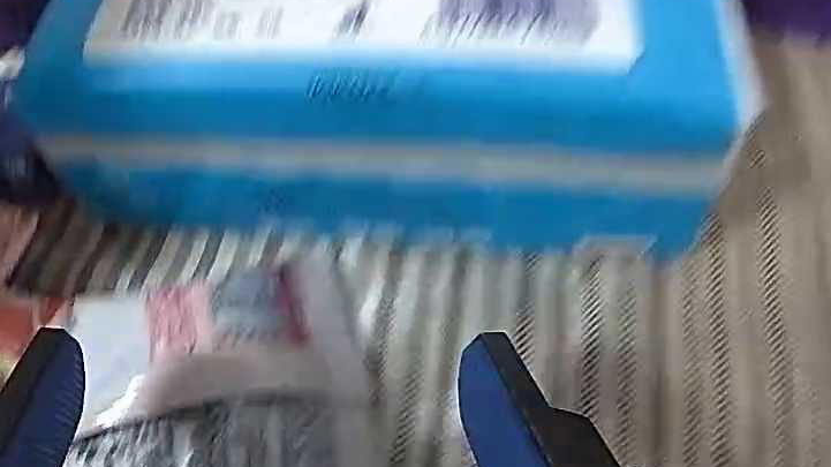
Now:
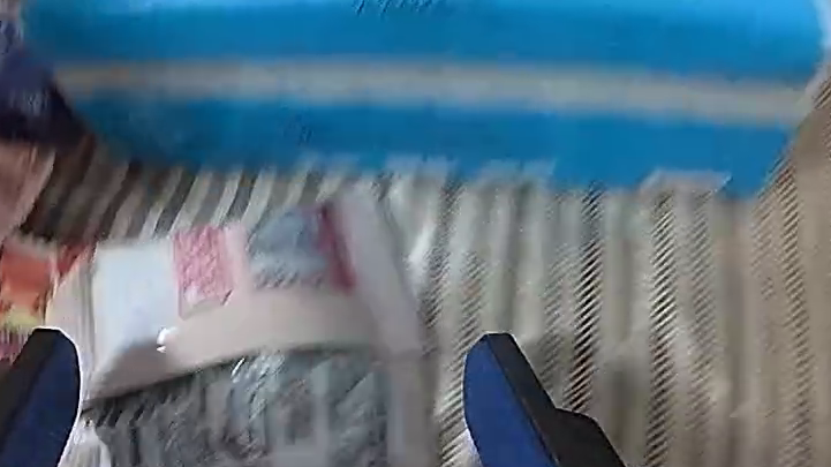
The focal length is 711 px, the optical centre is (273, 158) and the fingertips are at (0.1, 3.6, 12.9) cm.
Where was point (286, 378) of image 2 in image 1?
[243, 421]
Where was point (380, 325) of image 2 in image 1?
[332, 375]
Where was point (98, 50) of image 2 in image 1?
[78, 122]
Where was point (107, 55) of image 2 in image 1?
[87, 127]
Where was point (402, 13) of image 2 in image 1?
[349, 102]
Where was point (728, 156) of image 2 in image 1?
[653, 223]
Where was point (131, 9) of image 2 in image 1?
[109, 89]
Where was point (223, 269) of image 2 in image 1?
[189, 323]
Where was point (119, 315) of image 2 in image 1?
[97, 362]
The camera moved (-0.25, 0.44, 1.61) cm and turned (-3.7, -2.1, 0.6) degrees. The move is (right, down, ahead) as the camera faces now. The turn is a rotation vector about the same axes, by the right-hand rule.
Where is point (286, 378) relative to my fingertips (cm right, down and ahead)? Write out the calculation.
In image 1: (243, 421)
Lens distortion: too large to triangulate
Estimated depth ≈ 11.6 cm
Right of the camera = (x - centre x) * depth / focal length = (286 - 273) * 11.6 / 711 = 0.2 cm
Down from the camera = (y - centre y) * depth / focal length = (378 - 158) * 11.6 / 711 = 3.6 cm
From the fingertips = (right, down, depth) - fingertips = (0.2, 3.6, 11.6) - (0.1, 3.6, 12.9) = (0.1, 0.0, -1.3) cm
Between the fingers? yes
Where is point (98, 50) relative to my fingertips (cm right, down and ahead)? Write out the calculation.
In image 1: (78, 122)
Lens distortion: too large to triangulate
Estimated depth ≈ 14.0 cm
Right of the camera = (x - centre x) * depth / focal length = (98 - 273) * 14.0 / 711 = -3.4 cm
Down from the camera = (y - centre y) * depth / focal length = (50 - 158) * 14.0 / 711 = -2.1 cm
From the fingertips = (right, down, depth) - fingertips = (-3.4, -2.1, 14.0) - (0.1, 3.6, 12.9) = (-3.5, -5.7, 1.1) cm
Between the fingers? no
